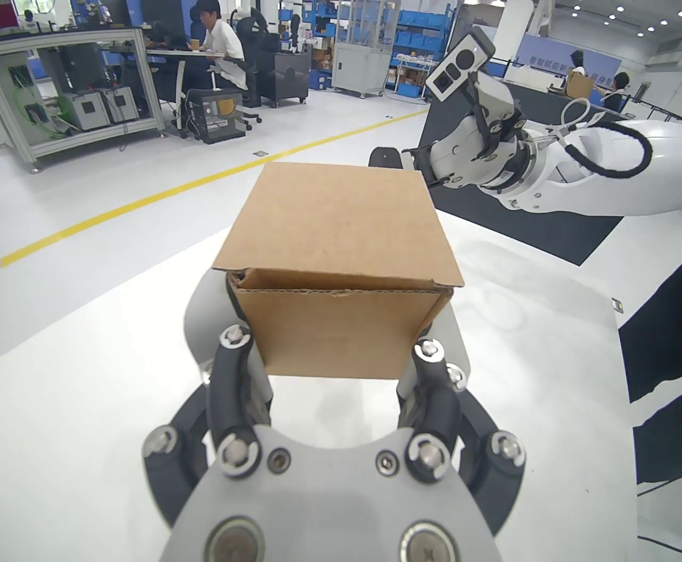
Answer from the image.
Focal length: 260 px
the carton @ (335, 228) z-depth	0.09 meters
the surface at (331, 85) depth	5.60 meters
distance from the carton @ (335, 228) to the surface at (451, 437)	0.07 meters
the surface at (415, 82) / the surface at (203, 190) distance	6.58 meters
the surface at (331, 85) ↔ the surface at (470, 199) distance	6.26 meters
